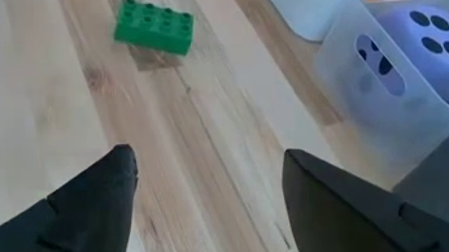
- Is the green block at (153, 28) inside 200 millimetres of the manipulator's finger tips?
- No.
